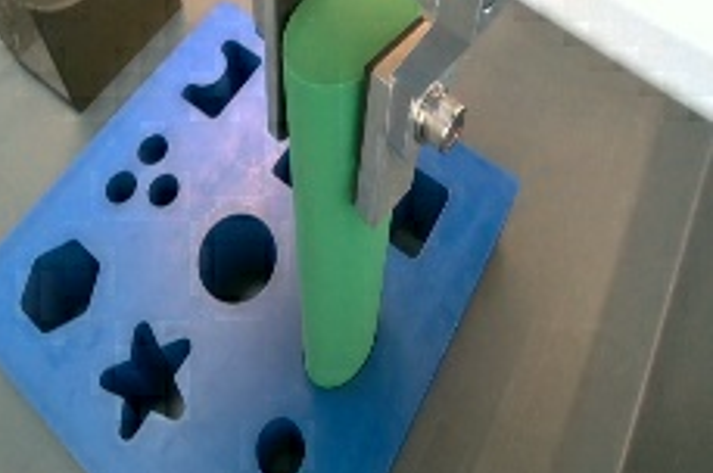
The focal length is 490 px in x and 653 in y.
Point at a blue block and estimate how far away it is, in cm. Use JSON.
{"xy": [197, 415], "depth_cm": 22.9}
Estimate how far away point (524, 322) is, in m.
0.293
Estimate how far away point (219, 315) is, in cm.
25.0
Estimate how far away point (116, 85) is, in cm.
39.4
